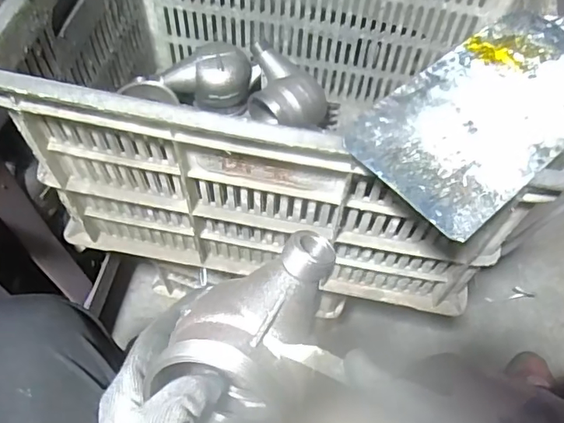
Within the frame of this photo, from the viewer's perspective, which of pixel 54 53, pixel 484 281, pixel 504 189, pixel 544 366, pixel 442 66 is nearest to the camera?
pixel 504 189

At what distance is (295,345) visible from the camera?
0.276 meters

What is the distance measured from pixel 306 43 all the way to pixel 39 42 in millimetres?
324

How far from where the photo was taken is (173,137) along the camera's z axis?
40.3 centimetres

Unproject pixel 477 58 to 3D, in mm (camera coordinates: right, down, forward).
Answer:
(158, -124, 420)

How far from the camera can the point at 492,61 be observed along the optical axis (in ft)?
1.375

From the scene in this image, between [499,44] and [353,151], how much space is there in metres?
0.171

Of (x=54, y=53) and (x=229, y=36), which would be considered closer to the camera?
(x=54, y=53)

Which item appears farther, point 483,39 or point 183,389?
point 483,39

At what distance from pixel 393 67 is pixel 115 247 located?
0.408 meters

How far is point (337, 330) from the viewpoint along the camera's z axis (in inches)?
32.25

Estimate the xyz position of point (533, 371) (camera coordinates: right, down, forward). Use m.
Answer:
(0.373, 0.237, 0.766)

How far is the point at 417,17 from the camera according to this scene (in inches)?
23.94

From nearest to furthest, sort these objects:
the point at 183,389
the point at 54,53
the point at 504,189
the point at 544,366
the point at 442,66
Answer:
the point at 183,389, the point at 504,189, the point at 442,66, the point at 54,53, the point at 544,366

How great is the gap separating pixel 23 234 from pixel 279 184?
28.3cm

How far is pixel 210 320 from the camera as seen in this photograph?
27.5 cm

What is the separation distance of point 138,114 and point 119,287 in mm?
440

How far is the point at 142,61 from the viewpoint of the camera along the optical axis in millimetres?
683

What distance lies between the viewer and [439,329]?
0.836 m

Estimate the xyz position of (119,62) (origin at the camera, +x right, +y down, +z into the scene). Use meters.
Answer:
(-0.191, -0.175, 0.623)

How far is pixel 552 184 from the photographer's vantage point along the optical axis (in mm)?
363

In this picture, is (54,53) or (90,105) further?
(54,53)

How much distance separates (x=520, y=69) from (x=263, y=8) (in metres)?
0.335
